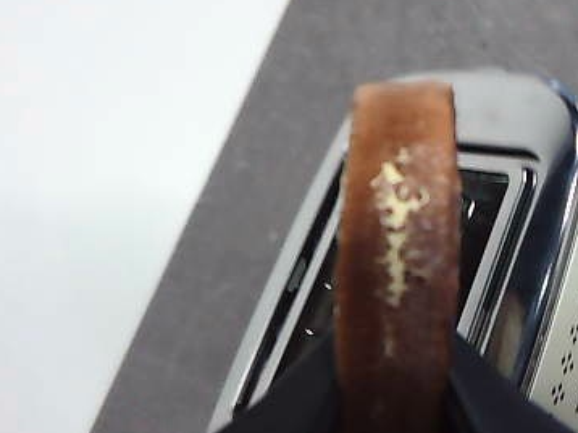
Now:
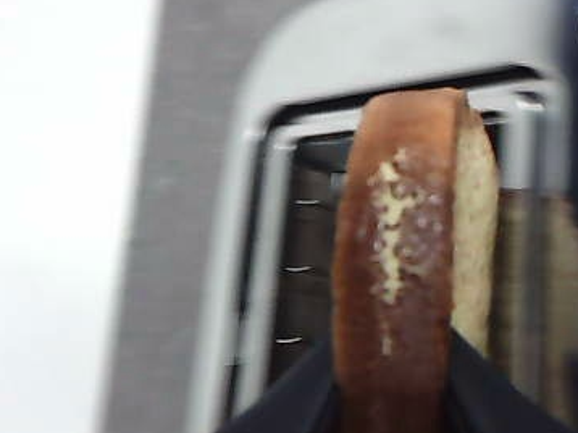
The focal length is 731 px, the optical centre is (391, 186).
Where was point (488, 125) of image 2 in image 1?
[501, 181]
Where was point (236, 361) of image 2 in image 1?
[298, 289]
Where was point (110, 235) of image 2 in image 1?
[190, 195]
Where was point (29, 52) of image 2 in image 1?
[173, 37]
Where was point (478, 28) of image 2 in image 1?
[513, 118]
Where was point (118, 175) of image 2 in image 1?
[209, 150]
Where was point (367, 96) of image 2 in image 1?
hidden
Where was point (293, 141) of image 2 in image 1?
hidden
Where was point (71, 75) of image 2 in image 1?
[198, 62]
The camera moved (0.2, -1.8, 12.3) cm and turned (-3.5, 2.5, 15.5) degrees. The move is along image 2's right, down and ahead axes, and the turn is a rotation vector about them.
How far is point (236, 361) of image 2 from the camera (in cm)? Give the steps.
In image 1: (298, 289)
Lens distortion: small
Corrected for the turn = (298, 289) rotated by (3.5, -2.5, -15.5) degrees = (292, 270)
Shift in y = 270 − 361 = -91 px
Pixels from centre = 270 − 186 = 84 px
Depth = (focal length × move down − pixels from centre × move ahead) ÷ shift = (731 × (-1.8) − 84 × 12.3) ÷ (-91) = (-1315.8 − 1033.2) ÷ (-91) = -2349 ÷ (-91) = 25.8 cm
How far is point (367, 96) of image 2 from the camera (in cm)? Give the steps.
In image 1: hidden, so can't triangulate
Depth by eye ≈ 24.4 cm
